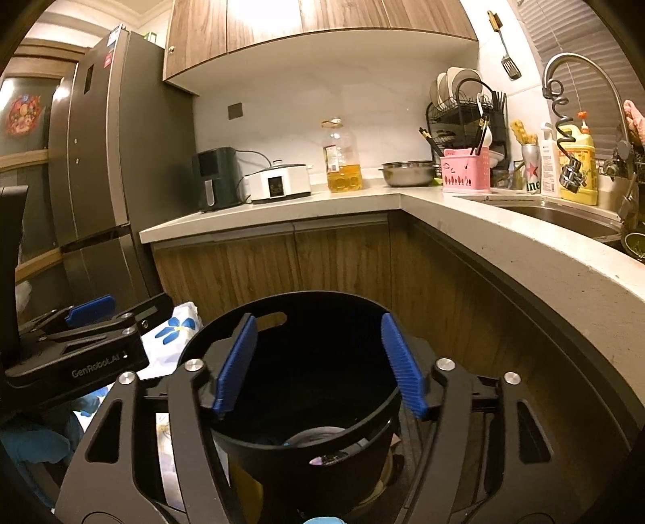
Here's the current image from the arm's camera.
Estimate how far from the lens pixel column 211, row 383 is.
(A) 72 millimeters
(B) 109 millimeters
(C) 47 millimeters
A
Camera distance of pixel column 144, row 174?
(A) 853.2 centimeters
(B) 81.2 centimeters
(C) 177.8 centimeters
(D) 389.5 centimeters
B
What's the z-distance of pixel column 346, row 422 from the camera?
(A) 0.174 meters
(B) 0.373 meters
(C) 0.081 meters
B
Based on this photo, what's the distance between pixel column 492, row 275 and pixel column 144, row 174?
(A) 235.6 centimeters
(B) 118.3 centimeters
B
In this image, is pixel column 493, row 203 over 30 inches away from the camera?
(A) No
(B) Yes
A
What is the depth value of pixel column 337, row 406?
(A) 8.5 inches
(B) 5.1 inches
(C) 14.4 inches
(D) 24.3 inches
C
